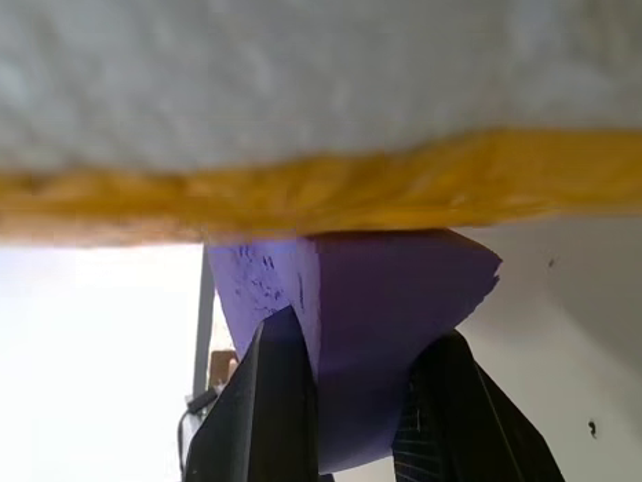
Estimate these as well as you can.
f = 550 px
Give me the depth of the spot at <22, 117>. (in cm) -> 4.9
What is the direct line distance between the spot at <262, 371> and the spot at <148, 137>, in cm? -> 3.1
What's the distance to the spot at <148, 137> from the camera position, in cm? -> 5.2
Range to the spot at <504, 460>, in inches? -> 2.4
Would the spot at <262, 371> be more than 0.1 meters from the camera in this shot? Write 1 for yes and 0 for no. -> 0
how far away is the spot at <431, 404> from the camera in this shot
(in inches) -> 2.7
